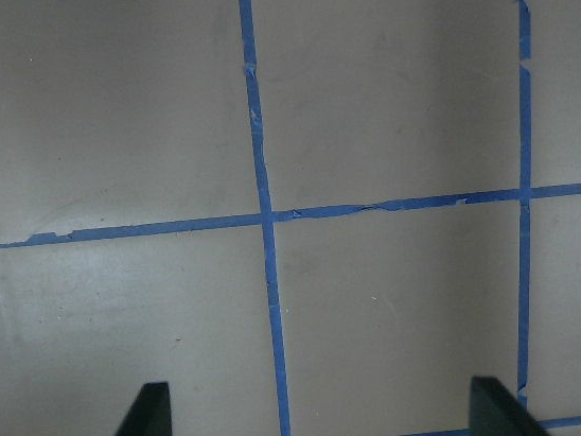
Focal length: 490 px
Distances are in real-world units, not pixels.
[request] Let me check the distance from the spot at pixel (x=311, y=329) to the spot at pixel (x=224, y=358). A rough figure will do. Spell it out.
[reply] Nine centimetres.
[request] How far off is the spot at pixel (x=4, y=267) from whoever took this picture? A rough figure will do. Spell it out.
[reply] Forty-four centimetres.
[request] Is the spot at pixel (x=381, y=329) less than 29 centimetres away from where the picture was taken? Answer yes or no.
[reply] No.
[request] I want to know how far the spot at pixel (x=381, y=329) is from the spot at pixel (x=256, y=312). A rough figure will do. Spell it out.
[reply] Twelve centimetres.
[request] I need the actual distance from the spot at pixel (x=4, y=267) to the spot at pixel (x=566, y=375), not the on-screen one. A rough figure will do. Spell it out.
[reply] Fifty-five centimetres.
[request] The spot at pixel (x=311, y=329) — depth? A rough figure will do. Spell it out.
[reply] Forty-seven centimetres.
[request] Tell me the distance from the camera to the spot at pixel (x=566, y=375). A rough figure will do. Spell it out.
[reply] Forty-nine centimetres.
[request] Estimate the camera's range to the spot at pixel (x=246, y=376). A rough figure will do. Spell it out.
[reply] Forty-eight centimetres.
